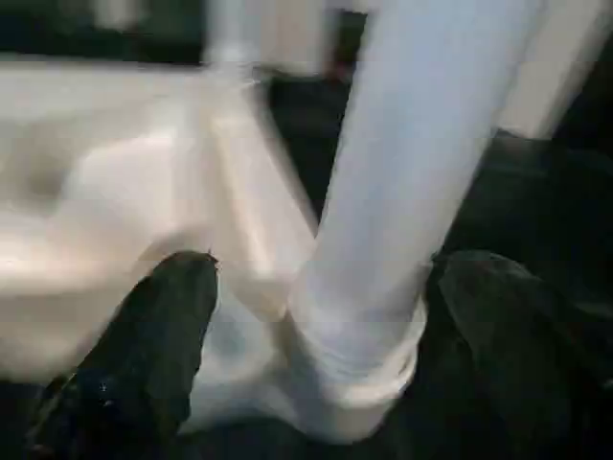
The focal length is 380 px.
(1) How far off is the surface at (x=431, y=358) from the surface at (x=473, y=434)? Tell me briefly.
Solution: The straight-line distance between the surface at (x=473, y=434) and the surface at (x=431, y=358) is 3.7 cm.
(2) How far off is the surface at (x=483, y=425) from the surface at (x=348, y=78)? Tell me briefly.
Solution: The straight-line distance between the surface at (x=348, y=78) and the surface at (x=483, y=425) is 47.8 cm.
(3) How far off is the surface at (x=467, y=402) from the surface at (x=395, y=431)? Tell me briefly.
Solution: The straight-line distance between the surface at (x=395, y=431) and the surface at (x=467, y=402) is 3.9 cm.
(4) From the camera, how far is the surface at (x=483, y=425)? Tell me briefly.
Solution: Along the camera's viewing axis, the surface at (x=483, y=425) is 16.2 cm out.
(5) How far back from the lens is the surface at (x=467, y=402)? Tell me briefly.
Solution: In camera coordinates, the surface at (x=467, y=402) has a depth of 17.0 cm.
